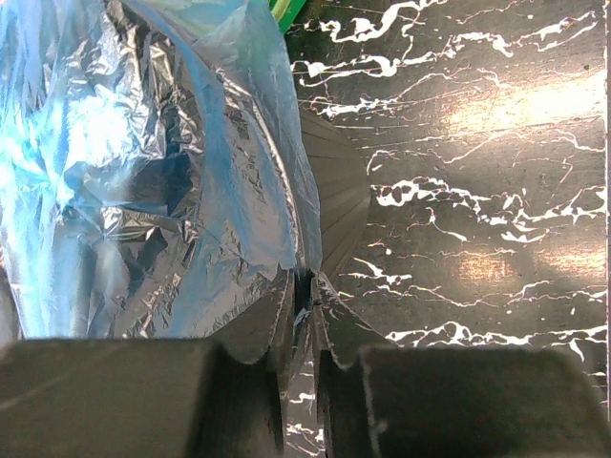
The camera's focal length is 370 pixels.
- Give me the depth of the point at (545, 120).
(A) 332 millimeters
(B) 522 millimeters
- A
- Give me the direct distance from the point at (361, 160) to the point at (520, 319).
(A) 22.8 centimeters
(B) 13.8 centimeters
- A
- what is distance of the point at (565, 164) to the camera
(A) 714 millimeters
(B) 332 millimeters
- B
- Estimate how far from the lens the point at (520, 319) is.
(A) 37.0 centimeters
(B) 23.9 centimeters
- A
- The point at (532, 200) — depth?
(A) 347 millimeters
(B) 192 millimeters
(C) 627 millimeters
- A
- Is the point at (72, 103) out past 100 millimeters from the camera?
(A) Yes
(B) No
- A
